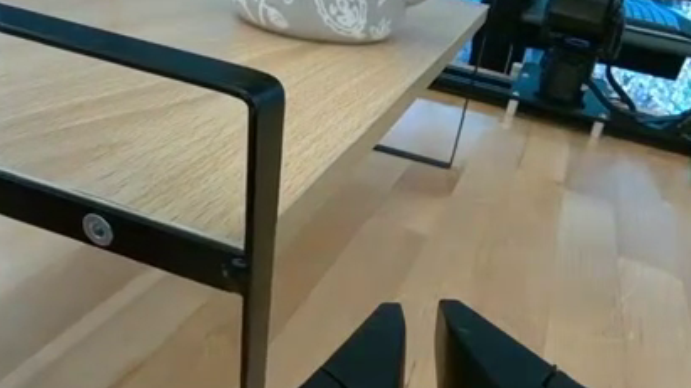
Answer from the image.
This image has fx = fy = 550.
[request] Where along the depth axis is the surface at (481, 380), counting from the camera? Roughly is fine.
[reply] Looks like 3 in.
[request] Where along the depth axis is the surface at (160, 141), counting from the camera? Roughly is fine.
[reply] Looks like 6 in.
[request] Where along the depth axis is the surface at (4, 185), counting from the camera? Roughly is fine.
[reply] Looks like 5 in.
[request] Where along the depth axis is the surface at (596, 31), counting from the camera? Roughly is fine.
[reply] Looks like 25 in.
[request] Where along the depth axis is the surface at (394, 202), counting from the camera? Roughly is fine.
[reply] Looks like 18 in.
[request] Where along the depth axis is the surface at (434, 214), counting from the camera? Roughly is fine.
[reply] Looks like 18 in.
